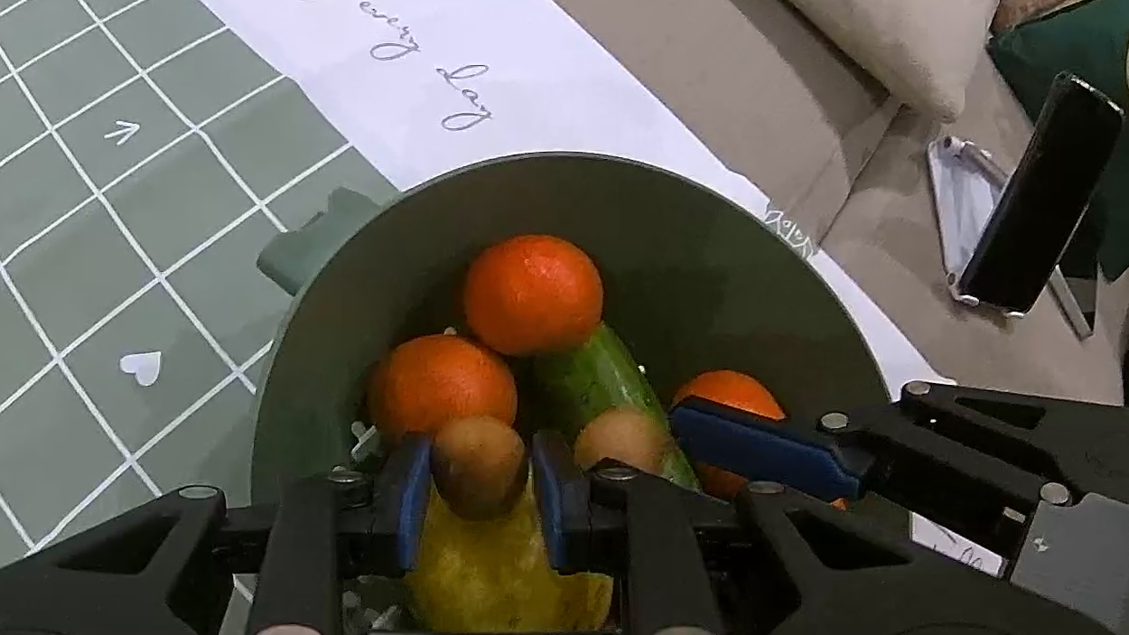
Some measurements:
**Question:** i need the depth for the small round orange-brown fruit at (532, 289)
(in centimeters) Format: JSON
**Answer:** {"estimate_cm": 19.7}

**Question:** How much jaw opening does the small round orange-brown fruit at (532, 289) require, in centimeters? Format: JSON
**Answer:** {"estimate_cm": 4.3}

